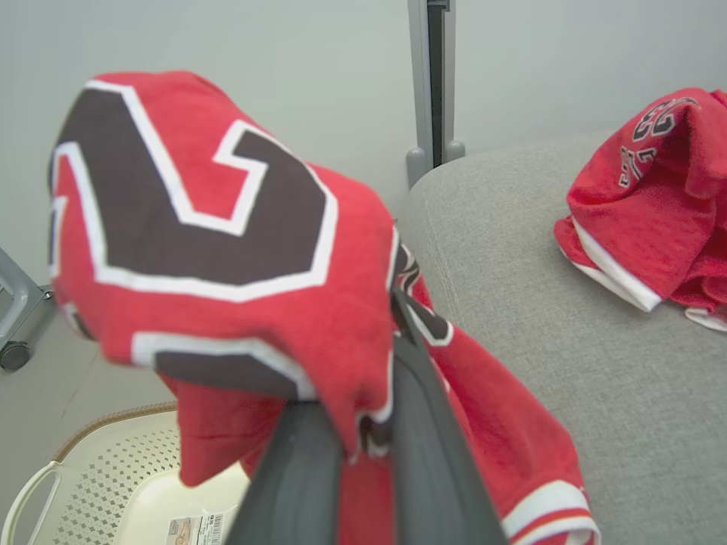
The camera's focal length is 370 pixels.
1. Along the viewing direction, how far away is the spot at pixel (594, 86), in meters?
0.676 m
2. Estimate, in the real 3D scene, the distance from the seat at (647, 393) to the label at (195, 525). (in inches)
22.5 in
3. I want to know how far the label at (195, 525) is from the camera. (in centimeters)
50.7 cm
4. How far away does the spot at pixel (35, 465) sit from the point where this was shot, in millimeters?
626 mm
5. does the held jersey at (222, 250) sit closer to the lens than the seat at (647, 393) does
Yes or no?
Yes
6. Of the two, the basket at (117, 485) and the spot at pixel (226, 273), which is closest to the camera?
The spot at pixel (226, 273)
